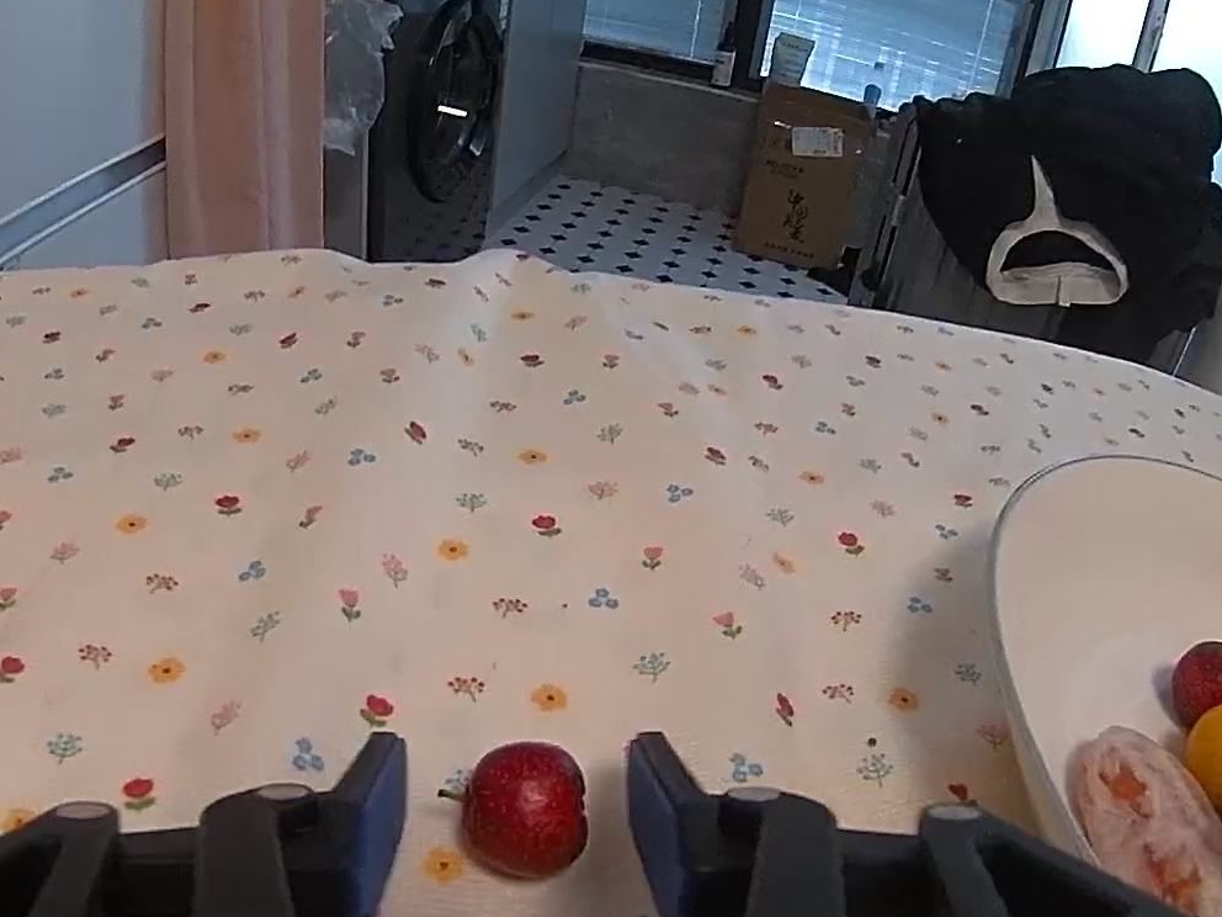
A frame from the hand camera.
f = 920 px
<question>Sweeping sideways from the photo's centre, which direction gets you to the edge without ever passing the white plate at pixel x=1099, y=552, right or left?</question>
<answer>left</answer>
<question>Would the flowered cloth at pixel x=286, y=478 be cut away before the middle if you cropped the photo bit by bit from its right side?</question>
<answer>no</answer>
